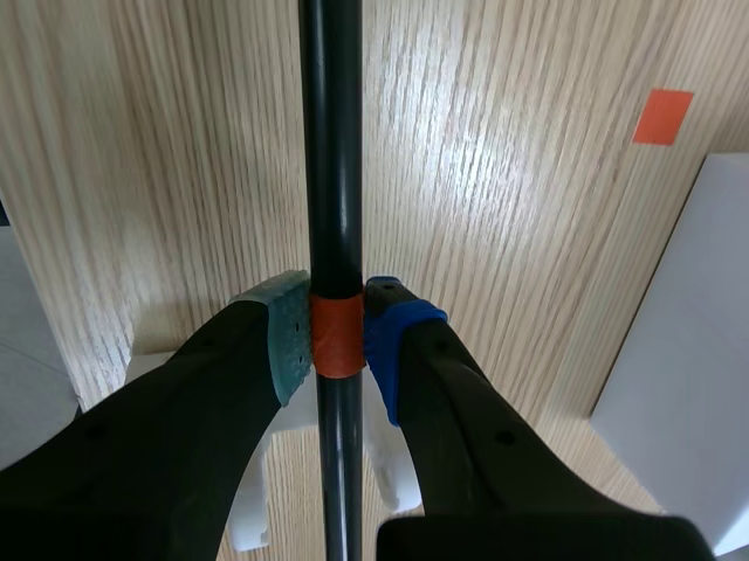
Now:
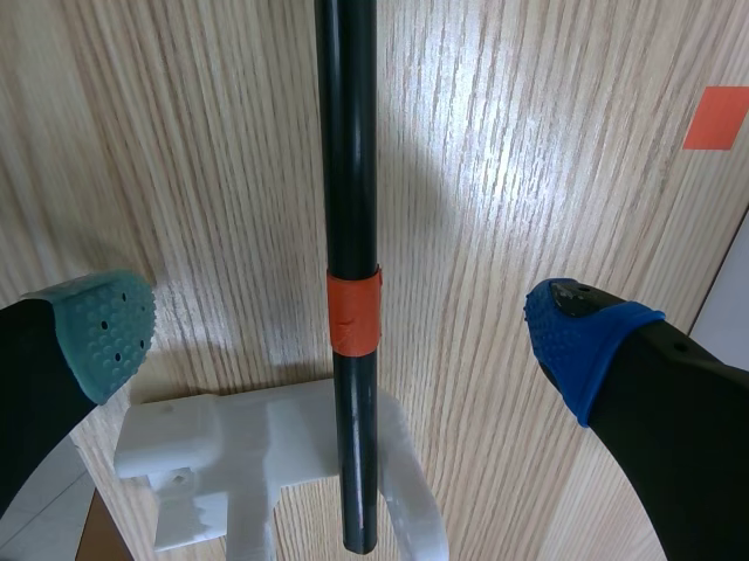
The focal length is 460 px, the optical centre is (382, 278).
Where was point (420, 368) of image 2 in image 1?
hidden
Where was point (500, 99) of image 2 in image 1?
[478, 89]
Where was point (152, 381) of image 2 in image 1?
[154, 332]
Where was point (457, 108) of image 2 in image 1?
[441, 94]
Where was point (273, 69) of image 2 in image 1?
[284, 50]
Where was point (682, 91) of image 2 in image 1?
[632, 91]
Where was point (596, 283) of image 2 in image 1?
[556, 260]
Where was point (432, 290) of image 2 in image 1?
[413, 259]
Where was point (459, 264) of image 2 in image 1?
[438, 236]
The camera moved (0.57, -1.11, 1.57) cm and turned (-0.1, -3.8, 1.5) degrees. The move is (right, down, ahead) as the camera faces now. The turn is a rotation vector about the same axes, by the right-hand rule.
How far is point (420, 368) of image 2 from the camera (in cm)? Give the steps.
Match in image 1: hidden, so can't triangulate
Estimated depth ≈ 16.3 cm
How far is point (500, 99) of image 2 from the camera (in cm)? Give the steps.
Match in image 1: (478, 89)
Lens distortion: small
With the camera's turn undone = (478, 89) rotated by (0.1, 3.8, -1.5) degrees = (505, 82)
Disparity in y = 82 - 99 = -17 px
Pixels from centre = 82 - 278 = -196 px
Depth = (focal length × move down - pixels from centre × move ahead) / disparity = (460 × (-1.11) - (-196) × 1.57) / (-17) = (-510.6 - (-307.72)) / (-17) = -202.88 / (-17) = 11.9 cm
